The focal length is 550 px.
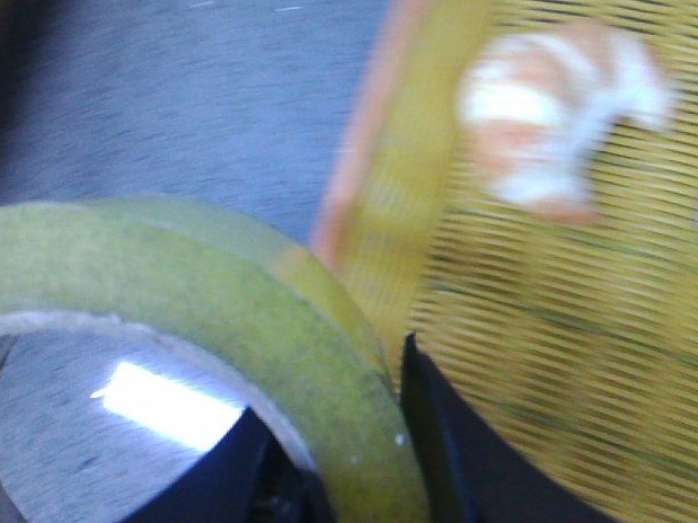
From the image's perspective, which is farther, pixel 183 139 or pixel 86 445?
pixel 183 139

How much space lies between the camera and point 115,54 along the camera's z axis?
1.092 feet

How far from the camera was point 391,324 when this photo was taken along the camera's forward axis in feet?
0.90

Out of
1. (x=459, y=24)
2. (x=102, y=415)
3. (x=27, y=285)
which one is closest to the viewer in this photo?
(x=27, y=285)

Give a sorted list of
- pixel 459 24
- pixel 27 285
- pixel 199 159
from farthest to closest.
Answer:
pixel 199 159 > pixel 459 24 > pixel 27 285

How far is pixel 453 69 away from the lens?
272 millimetres

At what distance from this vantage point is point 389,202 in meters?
0.26

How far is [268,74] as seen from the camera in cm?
32.2

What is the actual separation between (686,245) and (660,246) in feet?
0.04

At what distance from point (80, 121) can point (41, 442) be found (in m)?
0.18

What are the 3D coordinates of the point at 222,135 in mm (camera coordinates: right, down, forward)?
(-73, -72, 318)

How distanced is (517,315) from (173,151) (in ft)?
0.69

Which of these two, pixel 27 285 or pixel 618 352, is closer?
pixel 27 285

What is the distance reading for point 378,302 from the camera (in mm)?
267

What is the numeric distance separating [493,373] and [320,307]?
213 millimetres

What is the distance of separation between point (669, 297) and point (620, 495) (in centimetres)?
9.6

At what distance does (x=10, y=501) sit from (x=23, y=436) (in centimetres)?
19.8

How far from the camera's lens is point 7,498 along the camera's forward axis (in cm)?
13.0

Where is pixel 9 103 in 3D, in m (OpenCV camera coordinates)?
(-0.205, -0.096, 0.334)

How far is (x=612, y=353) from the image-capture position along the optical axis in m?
0.27

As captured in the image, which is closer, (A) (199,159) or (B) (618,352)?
(B) (618,352)

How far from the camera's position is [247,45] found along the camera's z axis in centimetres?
32.6

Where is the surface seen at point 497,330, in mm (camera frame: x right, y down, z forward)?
(74, 35, 280)
